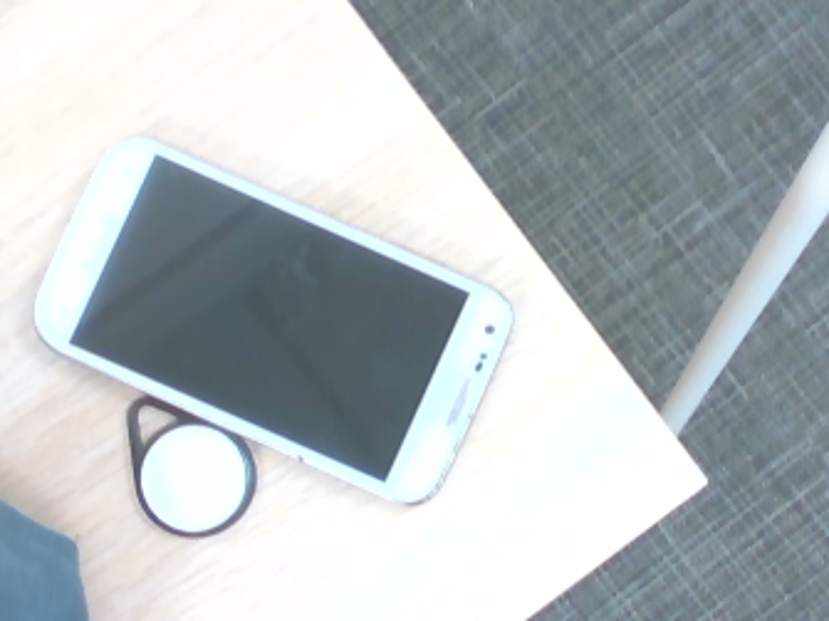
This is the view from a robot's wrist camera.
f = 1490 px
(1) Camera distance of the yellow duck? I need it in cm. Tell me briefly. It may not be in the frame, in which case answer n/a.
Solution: n/a
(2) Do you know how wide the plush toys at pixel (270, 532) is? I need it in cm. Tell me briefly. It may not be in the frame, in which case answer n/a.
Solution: n/a
(3) Find the round tag and give the pixel. It may not be in the frame, in which case answer n/a.
Solution: (194, 478)
(4) Where in the image do you see a white phone, and how far from the camera (in cm)? It may not be in the frame, in which case answer n/a.
Solution: (273, 315), 43.1 centimetres
